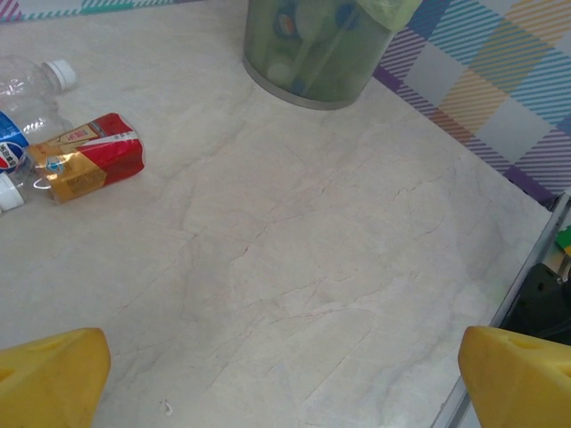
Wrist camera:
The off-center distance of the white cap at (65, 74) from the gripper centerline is 244 millimeters to the left.
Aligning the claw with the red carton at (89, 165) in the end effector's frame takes 177 millimeters to the left and 28 millimeters down.
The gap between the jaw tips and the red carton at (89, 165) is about 301 millimeters.
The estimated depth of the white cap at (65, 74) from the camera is 394 millimeters.
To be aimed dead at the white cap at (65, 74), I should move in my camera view up.
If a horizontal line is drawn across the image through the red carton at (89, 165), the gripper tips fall below it.
